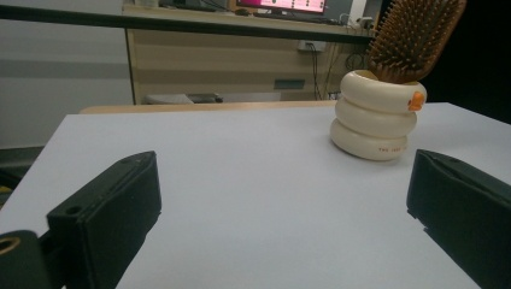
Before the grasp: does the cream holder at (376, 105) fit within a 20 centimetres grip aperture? yes
